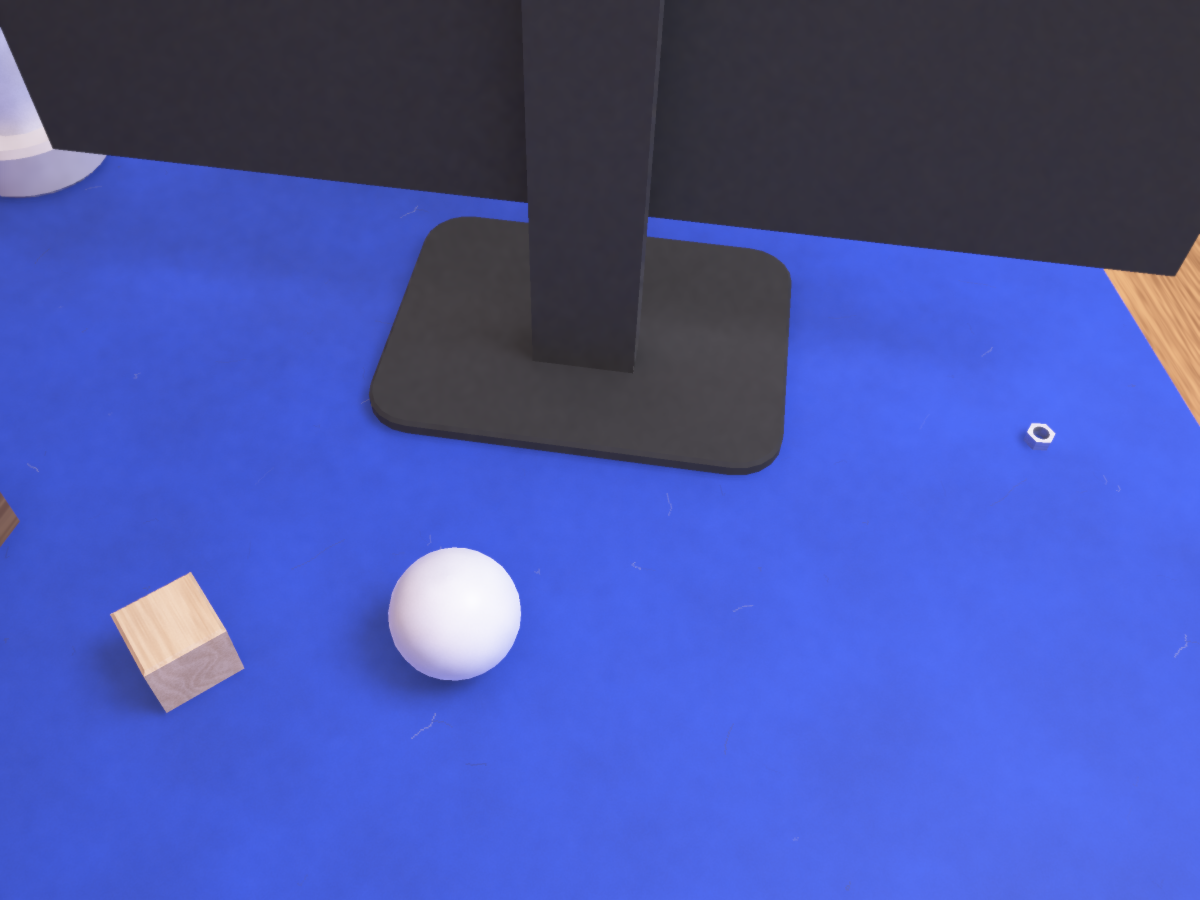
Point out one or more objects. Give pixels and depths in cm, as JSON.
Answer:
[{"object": "monitor", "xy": [635, 142], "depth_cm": 47.8}, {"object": "ball", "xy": [454, 614], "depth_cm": 44.6}]

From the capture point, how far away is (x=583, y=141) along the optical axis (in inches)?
18.96

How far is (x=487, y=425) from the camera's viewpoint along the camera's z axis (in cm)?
56.6

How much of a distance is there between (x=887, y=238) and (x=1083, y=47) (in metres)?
0.120

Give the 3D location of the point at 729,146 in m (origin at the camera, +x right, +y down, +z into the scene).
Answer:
(0.059, -0.139, 0.504)

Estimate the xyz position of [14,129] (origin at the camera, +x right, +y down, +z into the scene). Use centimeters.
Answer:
(-35.6, -19.5, 66.6)

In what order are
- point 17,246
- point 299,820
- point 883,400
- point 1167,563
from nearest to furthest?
point 299,820 → point 1167,563 → point 883,400 → point 17,246

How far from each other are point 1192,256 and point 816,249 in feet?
4.165

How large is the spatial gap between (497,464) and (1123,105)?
32.8 centimetres

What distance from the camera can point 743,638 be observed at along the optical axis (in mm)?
503

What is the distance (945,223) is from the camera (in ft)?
1.704

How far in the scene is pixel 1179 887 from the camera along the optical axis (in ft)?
1.433

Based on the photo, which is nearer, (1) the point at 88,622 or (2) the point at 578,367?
(1) the point at 88,622

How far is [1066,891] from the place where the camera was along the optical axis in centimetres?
43.5

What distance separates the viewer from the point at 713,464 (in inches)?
21.87

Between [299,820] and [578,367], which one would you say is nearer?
[299,820]

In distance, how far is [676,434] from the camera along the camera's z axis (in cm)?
56.5

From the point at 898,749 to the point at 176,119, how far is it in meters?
0.449
